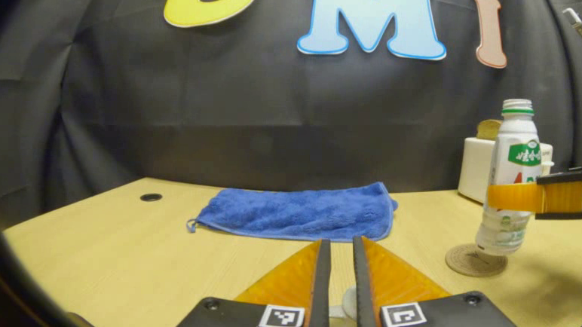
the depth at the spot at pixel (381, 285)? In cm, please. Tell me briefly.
Maybe 8.8 cm.
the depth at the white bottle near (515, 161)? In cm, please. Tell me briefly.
Maybe 17.2 cm.
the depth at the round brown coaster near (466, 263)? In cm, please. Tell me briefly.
Maybe 24.9 cm.
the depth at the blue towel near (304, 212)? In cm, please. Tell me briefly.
Maybe 43.9 cm.
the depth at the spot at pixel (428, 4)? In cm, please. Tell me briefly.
Maybe 46.6 cm.
